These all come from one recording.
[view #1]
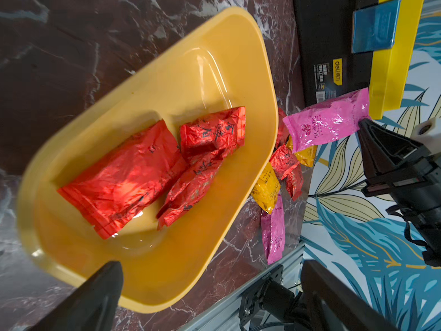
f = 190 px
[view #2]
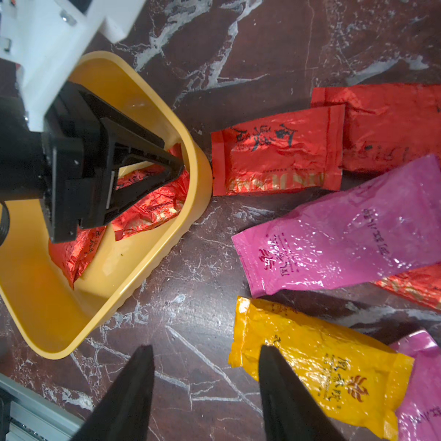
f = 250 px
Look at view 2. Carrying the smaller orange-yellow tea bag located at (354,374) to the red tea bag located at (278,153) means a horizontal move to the left in the frame.
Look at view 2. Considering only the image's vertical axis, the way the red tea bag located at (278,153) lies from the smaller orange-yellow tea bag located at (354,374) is up.
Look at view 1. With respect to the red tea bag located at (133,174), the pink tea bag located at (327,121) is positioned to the right in the frame.
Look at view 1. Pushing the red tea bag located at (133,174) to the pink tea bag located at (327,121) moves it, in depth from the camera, farther
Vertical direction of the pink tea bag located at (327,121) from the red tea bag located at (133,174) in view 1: up
